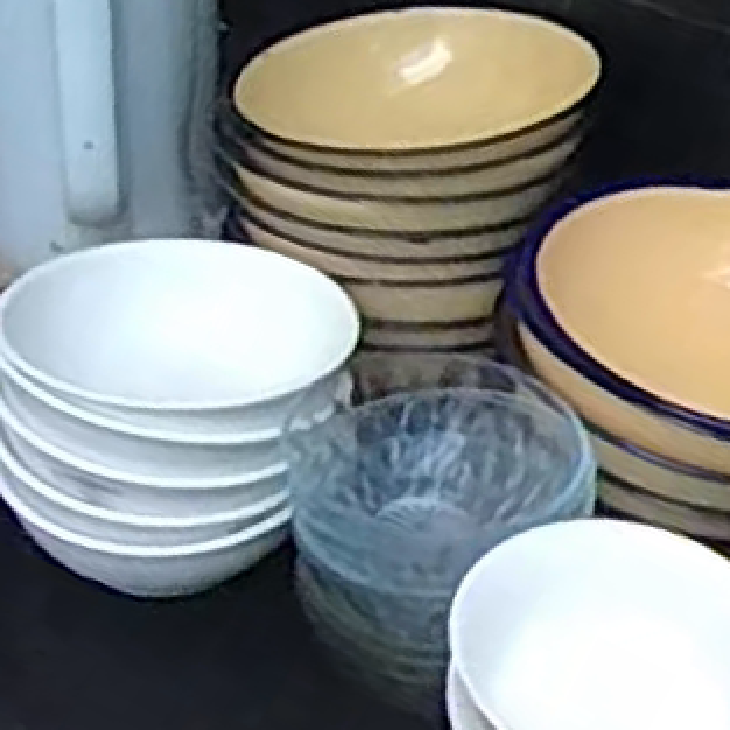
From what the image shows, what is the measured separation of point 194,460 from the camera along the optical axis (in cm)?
63.9

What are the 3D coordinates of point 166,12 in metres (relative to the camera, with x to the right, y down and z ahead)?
(-0.108, -0.192, 0.808)

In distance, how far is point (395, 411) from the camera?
0.673m

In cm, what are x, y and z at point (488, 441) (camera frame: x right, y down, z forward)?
(5.3, 3.3, 66.1)

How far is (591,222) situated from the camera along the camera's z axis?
727 mm

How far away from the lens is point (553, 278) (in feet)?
2.274

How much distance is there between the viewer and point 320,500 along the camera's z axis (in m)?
0.610

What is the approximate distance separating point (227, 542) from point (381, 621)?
0.313ft

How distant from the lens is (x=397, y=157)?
74.5cm

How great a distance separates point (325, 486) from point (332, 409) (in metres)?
0.037

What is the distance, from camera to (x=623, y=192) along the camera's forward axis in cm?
74.0

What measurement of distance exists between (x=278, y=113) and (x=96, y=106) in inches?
3.81

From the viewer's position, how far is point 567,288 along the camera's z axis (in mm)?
692

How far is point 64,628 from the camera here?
4.737ft

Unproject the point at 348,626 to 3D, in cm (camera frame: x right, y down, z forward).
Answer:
(-0.7, 10.2, 60.4)
